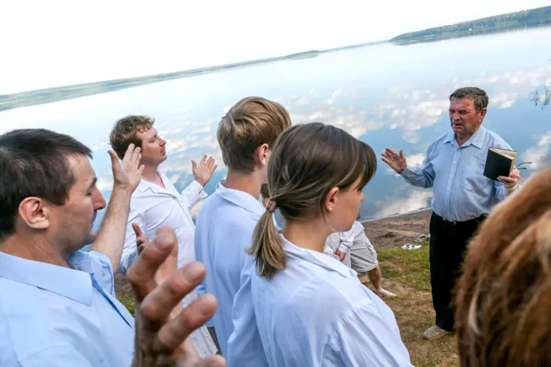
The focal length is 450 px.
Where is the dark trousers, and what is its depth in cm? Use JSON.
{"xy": [446, 262], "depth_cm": 282.4}
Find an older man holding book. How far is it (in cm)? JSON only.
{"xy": [455, 195], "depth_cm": 268.1}
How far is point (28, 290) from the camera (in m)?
1.300
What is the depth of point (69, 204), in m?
1.424
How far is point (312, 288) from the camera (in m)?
1.325
